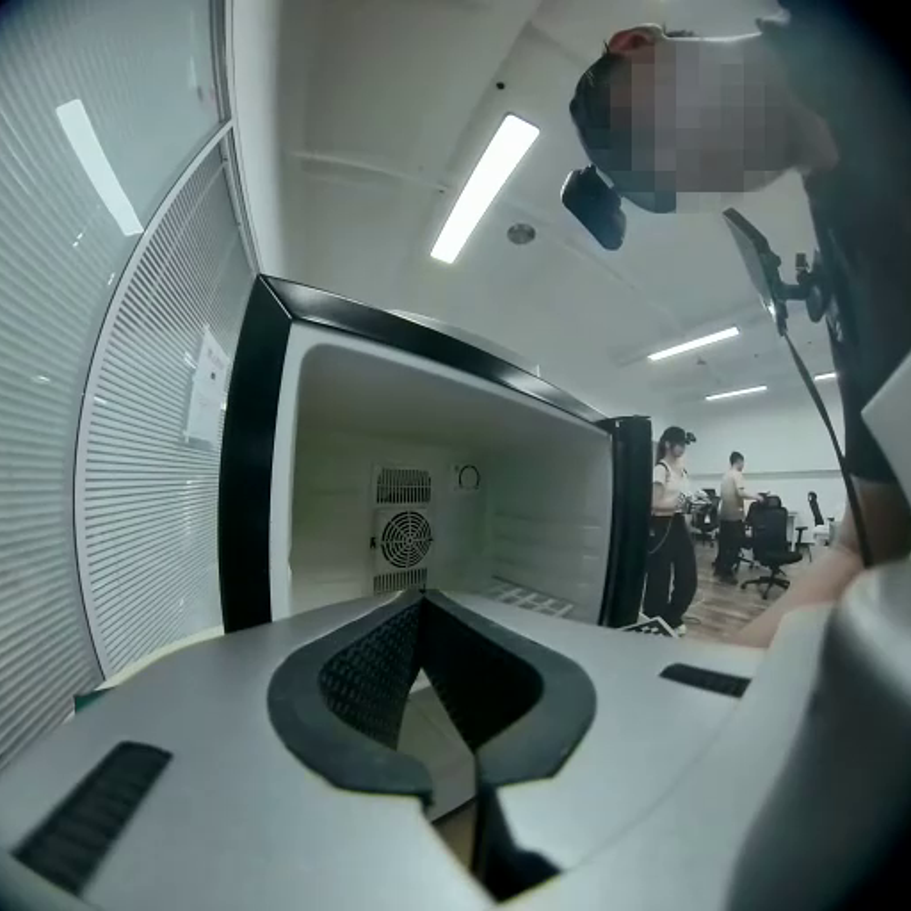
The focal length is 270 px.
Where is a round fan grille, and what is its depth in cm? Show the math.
Location: (403, 532)
Endpoints: (406, 511), (406, 568)
Apparent span = 568 - 511 = 57 px
Physical span ~ 8.4 cm
Depth = focal length * physical span / apparent span = 270 * 8.4 / 57 = 39.8 cm
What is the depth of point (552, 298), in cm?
276.6
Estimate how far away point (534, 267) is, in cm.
239.1
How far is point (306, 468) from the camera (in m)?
0.308
